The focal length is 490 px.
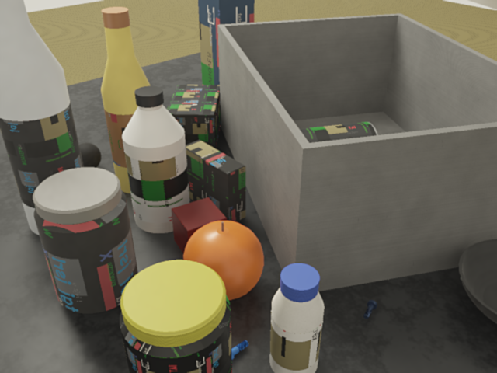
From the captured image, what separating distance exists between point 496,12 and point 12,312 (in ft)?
16.647

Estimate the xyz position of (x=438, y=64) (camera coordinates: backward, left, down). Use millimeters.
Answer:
(-701, -270, -174)

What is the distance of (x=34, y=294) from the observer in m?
0.505

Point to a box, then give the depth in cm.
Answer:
(217, 179), 58.4 cm

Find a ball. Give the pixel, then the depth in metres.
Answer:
(90, 155), 0.689 metres

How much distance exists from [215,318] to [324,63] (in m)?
0.562

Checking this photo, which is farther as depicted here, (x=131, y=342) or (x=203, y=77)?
(x=203, y=77)

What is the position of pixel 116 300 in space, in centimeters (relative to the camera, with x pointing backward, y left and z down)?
(-47.9, 12.9, 11.1)

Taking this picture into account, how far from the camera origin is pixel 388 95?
33.54 inches

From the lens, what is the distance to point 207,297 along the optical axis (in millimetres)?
359

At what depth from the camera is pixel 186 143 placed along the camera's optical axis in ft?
2.464

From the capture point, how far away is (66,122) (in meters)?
0.533

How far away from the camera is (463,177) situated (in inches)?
18.55

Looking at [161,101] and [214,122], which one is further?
[214,122]

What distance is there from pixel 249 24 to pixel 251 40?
2.4 cm

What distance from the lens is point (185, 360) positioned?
0.343 metres

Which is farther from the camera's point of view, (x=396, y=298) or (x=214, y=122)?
(x=214, y=122)

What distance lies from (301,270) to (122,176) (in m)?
0.345

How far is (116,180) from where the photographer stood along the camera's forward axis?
45.6cm
